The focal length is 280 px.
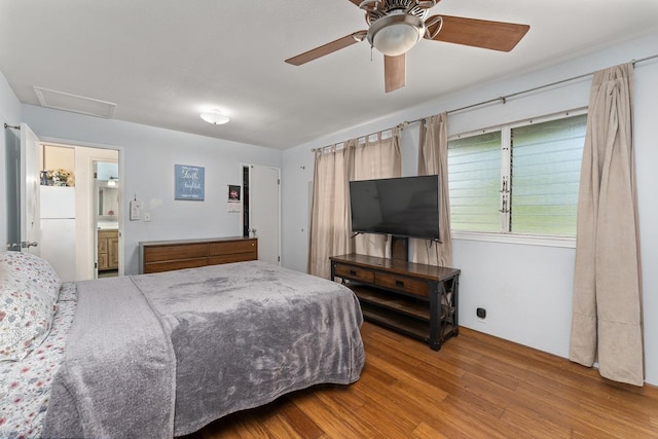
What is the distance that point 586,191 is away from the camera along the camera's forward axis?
2.16 meters

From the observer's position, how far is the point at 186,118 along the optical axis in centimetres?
367

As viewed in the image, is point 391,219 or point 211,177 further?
point 211,177

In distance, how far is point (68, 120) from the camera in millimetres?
3436

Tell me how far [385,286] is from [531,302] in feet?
4.29

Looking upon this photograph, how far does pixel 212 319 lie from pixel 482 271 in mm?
2521

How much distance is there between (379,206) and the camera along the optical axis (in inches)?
132

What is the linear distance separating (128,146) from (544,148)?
4.86 m

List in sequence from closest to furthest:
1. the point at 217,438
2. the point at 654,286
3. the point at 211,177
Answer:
the point at 217,438, the point at 654,286, the point at 211,177

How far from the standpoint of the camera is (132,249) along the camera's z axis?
3.88m

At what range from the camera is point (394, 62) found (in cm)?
176

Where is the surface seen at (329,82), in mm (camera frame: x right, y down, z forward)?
(5, -1287, 2656)

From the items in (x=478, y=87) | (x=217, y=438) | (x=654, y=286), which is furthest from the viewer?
(x=478, y=87)

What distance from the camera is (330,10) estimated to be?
172 centimetres

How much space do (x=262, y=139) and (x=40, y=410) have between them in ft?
13.7

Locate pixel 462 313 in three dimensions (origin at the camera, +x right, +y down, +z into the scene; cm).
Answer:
(141, 99, 299)

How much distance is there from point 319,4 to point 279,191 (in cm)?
397

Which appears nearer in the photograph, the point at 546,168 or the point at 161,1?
the point at 161,1

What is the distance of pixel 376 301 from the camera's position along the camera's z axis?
3152 mm

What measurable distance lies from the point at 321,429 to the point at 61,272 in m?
4.90

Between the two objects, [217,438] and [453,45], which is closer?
[217,438]

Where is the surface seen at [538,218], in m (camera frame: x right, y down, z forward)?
(1.88, -0.01, 2.54)

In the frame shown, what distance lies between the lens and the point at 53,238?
4371mm
